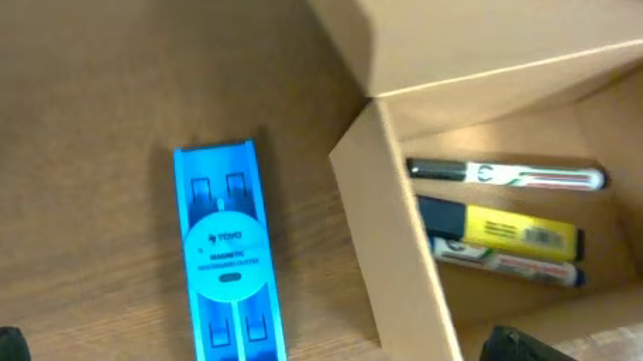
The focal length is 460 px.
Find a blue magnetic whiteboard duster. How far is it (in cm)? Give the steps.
Pixel: (234, 303)
Edge pixels: (186, 268), (271, 257)
Span in pixels = √((271 − 186)² + (268 − 257)²) = 86 px
True span ≈ 5.0 cm
Depth = focal length × true span / span in pixels = 460 × 5.0 / 86 = 26.7 cm
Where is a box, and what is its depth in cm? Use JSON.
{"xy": [504, 35], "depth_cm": 23.7}
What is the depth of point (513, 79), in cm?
23.6
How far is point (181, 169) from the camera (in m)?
0.284
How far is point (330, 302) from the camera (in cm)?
29.5
